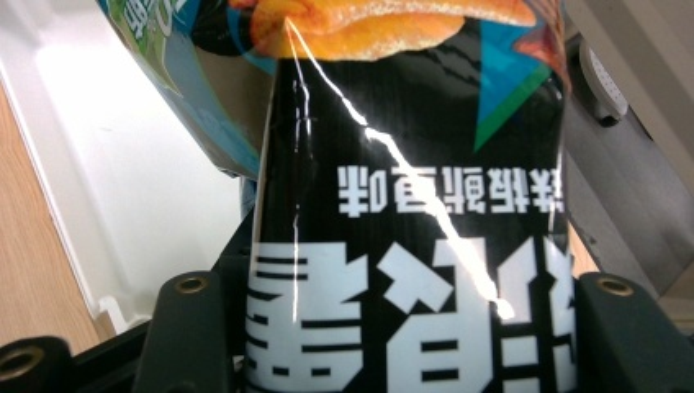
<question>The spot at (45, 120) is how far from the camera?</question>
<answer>About 10.3 in.</answer>
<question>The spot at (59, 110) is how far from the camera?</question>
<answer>About 10.6 in.</answer>
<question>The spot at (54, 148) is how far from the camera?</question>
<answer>About 10.1 in.</answer>
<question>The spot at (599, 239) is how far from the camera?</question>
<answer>About 52.2 in.</answer>
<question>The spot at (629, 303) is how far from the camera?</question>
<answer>About 2.6 in.</answer>
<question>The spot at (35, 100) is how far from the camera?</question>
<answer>About 10.2 in.</answer>
